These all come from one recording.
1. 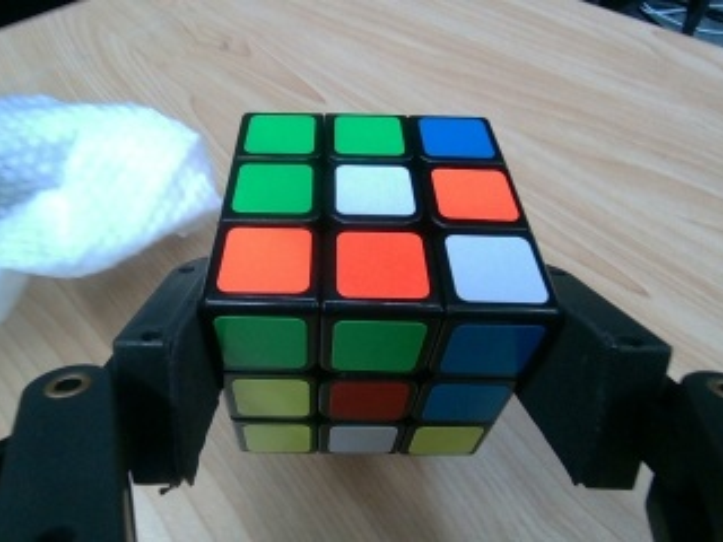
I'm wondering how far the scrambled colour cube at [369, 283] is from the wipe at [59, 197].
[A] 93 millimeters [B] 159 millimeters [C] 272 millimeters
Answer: A
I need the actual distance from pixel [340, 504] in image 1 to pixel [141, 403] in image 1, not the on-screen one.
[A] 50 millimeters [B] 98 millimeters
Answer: B
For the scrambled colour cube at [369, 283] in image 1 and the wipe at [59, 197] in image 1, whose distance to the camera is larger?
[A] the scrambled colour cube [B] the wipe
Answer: B
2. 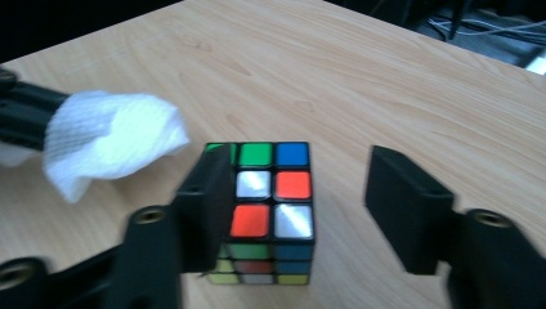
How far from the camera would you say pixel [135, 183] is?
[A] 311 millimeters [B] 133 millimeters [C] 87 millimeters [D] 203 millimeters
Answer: D
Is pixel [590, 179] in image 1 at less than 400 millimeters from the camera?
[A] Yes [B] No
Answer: A
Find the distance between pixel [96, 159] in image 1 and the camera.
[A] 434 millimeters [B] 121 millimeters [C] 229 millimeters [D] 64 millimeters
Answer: B
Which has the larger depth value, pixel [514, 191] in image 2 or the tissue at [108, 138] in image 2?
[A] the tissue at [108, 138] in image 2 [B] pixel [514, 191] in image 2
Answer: B
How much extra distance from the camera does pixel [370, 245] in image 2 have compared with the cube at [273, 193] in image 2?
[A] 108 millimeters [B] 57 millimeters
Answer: B
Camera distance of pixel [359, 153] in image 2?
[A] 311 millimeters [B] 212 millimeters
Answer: B
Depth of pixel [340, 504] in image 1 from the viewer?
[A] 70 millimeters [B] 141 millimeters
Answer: B
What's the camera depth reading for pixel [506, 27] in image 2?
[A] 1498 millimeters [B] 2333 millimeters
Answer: A
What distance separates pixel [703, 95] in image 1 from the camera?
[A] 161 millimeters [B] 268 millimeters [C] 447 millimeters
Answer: B
